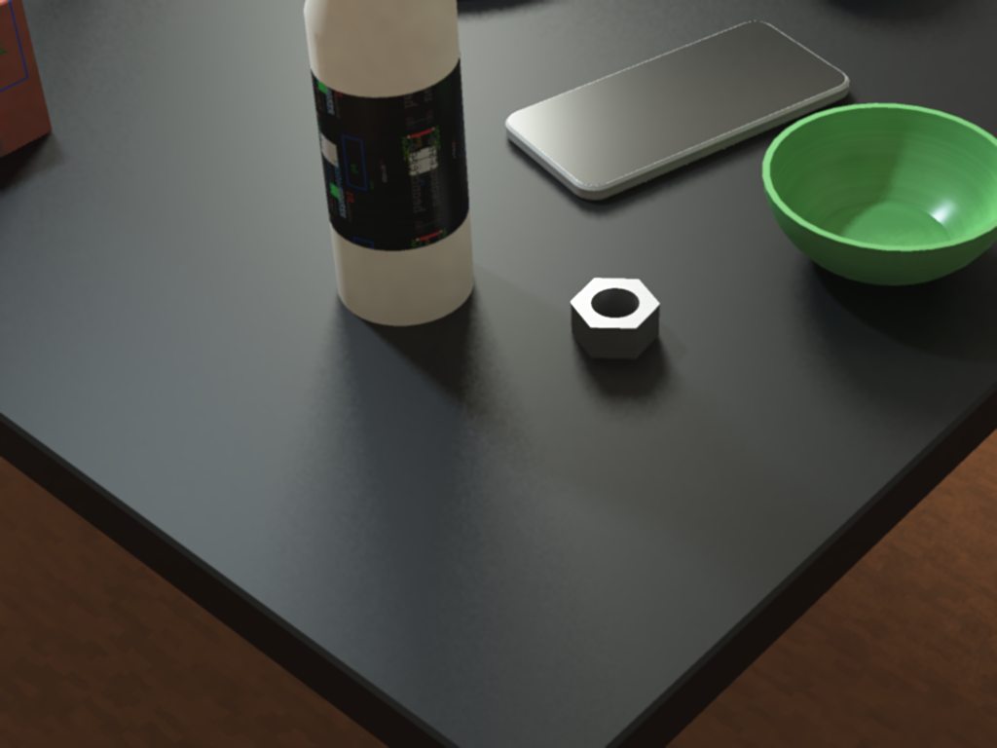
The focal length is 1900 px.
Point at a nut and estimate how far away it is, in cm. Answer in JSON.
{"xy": [614, 318], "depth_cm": 78.5}
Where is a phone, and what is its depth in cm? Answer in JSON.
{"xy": [675, 109], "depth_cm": 91.7}
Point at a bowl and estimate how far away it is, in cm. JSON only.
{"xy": [885, 191], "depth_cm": 86.2}
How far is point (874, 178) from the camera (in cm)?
86.3
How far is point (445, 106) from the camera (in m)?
0.756
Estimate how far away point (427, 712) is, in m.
0.655
